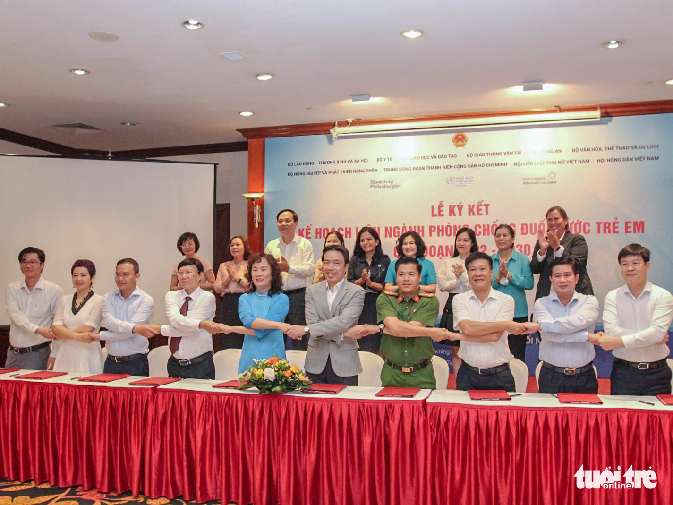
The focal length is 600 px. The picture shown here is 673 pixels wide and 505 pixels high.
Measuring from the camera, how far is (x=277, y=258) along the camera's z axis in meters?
6.05

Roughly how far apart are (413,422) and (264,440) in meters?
0.81

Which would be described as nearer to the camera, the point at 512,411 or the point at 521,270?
the point at 512,411

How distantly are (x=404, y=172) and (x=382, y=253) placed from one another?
1.75 meters

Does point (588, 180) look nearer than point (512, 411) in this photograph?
No

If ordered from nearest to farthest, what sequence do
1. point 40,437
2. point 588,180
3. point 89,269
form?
point 40,437, point 89,269, point 588,180

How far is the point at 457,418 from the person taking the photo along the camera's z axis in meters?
2.94

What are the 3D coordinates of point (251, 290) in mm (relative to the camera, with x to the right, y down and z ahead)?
(-583, 259, 4125)

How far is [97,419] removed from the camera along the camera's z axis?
348 cm

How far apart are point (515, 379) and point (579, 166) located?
3.26 metres

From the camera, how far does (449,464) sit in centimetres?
293

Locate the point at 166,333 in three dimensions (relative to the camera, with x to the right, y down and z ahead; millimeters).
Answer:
(-1156, 548, 4078)

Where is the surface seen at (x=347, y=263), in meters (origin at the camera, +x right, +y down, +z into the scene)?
(0.07, 0.07, 3.94)

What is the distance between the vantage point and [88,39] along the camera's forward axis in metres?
4.38

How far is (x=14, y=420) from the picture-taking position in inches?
144

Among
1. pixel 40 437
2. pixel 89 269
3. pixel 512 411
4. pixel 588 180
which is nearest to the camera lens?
pixel 512 411

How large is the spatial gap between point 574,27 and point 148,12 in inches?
113

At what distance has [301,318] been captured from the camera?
5691 mm

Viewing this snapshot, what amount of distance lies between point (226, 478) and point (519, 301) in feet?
9.12

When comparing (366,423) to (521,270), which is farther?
(521,270)

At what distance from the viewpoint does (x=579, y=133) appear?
626 centimetres

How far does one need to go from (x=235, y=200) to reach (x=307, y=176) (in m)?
1.57

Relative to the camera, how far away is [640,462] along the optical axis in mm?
2768
